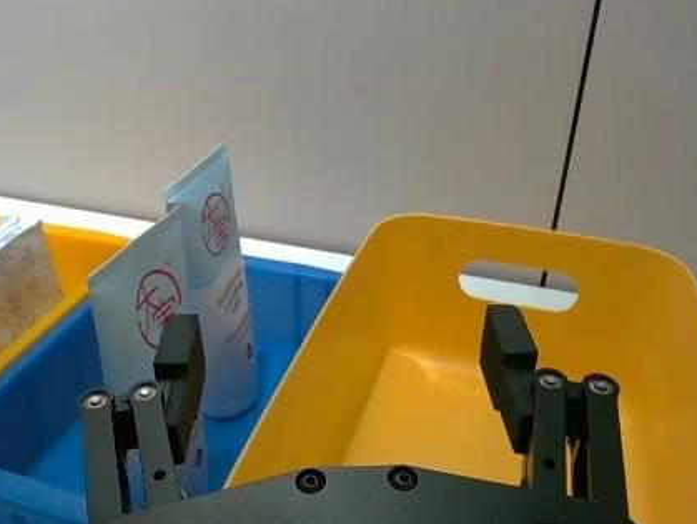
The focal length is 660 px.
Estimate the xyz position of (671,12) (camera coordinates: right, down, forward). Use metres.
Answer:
(0.231, -0.179, 0.475)

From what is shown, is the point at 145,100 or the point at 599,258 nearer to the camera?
the point at 599,258

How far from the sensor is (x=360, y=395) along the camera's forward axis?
45.8 cm

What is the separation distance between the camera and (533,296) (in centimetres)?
58.6

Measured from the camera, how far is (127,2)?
1.880 feet

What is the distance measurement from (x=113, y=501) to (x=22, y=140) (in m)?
0.65

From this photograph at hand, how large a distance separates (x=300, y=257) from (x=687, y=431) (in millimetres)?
380

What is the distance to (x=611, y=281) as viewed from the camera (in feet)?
1.34

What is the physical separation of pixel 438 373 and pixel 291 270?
0.442 feet

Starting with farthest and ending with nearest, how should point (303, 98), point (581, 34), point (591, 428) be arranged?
1. point (303, 98)
2. point (581, 34)
3. point (591, 428)

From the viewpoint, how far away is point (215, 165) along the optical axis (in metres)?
0.37

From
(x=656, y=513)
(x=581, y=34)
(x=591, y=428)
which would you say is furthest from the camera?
(x=581, y=34)

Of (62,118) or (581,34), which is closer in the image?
(581,34)

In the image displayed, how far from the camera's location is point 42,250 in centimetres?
46.3

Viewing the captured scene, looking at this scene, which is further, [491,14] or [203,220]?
[491,14]

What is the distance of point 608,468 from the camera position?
144 mm

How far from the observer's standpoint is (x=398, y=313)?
1.628 feet

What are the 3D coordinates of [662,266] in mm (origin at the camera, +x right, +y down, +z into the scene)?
(178, 3, 378)

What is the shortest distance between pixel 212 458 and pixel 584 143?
377 millimetres

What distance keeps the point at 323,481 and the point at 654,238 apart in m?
0.52

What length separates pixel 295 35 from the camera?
551 mm

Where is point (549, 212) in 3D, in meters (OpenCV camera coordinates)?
(0.175, -0.044, 0.577)

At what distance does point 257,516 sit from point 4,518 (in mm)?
273
